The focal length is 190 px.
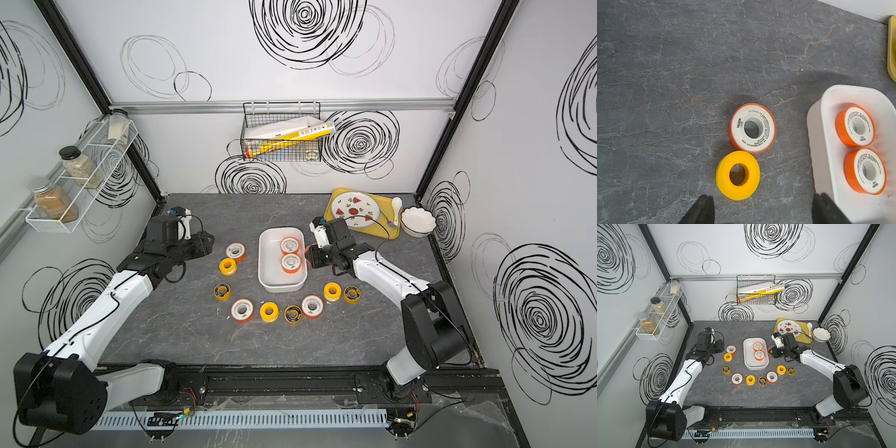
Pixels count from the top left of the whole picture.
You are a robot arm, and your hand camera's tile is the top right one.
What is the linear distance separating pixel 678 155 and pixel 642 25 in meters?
0.202

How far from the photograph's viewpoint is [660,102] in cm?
29.0

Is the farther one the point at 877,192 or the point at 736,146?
the point at 877,192

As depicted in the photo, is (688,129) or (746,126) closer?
(688,129)

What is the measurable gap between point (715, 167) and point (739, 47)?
0.198 m

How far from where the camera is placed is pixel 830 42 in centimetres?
41.6

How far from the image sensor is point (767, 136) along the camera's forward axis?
294 millimetres

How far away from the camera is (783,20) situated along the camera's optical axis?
0.395 meters

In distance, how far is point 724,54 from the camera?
337 mm

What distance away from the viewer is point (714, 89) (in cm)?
31.6

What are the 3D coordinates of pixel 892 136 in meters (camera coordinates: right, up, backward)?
(0.257, -0.040, -0.323)

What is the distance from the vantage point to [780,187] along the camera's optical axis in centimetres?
30.3

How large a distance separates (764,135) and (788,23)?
244 mm

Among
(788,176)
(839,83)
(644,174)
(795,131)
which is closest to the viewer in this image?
(644,174)

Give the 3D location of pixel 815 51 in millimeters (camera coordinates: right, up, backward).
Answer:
(151, 123, -396)

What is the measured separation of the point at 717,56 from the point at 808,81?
0.593 ft

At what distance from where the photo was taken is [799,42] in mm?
390

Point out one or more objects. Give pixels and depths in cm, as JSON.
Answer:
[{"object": "yellow spool", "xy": [738, 175], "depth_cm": 29.1}, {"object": "orange spool", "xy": [752, 128], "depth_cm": 31.5}]
